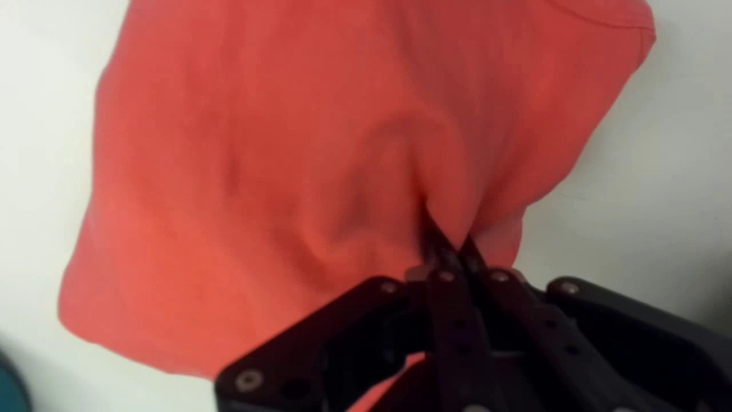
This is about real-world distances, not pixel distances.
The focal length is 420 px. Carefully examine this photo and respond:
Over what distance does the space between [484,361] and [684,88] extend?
0.619 feet

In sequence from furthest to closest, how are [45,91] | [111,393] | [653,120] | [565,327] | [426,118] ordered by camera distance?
[111,393]
[45,91]
[653,120]
[426,118]
[565,327]

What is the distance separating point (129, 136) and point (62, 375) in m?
0.20

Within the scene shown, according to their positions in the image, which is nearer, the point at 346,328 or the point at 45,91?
the point at 346,328

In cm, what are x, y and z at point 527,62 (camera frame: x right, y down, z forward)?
(6.3, -5.8, 16.8)

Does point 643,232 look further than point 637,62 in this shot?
Yes

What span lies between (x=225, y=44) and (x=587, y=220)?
0.626 ft

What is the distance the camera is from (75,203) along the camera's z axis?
0.24m

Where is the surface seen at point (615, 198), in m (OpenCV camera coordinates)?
(0.125, -0.005, 0.214)

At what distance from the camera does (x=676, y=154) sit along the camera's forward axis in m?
0.20

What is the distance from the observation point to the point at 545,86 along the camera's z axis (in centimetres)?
16.9

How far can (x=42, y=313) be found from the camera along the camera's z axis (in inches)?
10.45

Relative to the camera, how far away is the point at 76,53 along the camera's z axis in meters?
0.22

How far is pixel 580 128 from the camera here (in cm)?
17.0

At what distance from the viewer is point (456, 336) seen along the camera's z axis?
0.306 ft

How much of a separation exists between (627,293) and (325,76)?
19.4 centimetres

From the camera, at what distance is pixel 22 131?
23.7 cm

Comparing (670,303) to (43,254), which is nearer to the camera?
(670,303)

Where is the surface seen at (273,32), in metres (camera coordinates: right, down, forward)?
(-0.036, -0.067, 0.160)

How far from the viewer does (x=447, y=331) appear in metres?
0.10

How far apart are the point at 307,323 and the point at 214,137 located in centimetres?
9.7

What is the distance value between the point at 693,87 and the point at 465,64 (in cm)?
12.0

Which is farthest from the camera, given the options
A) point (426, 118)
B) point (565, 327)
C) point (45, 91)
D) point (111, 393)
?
point (111, 393)
